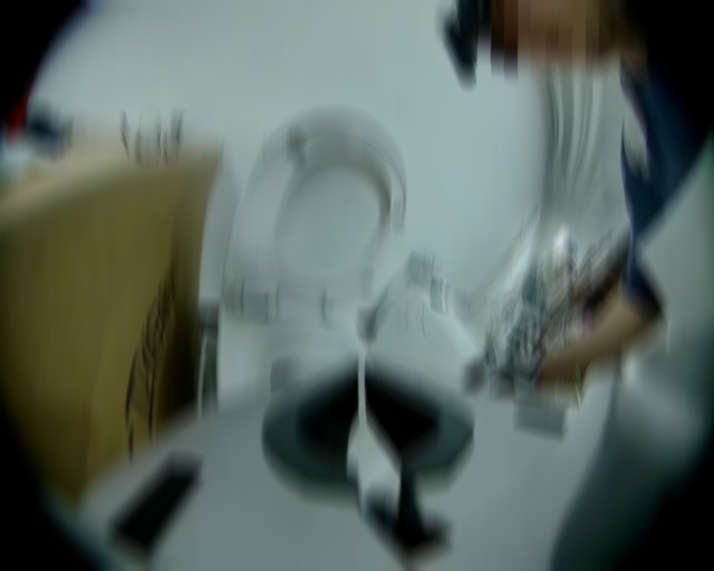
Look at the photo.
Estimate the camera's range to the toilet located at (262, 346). Around 362 millimetres.
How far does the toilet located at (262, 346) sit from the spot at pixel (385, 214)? Around 432 millimetres.
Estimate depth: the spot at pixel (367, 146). Around 271 millimetres.
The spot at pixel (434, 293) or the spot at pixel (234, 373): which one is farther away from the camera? The spot at pixel (434, 293).
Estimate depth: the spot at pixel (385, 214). Around 381 millimetres.
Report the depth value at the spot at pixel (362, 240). Around 394 millimetres.
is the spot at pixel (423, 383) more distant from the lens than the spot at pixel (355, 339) No.
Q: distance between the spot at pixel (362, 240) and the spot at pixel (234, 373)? Around 369 millimetres.
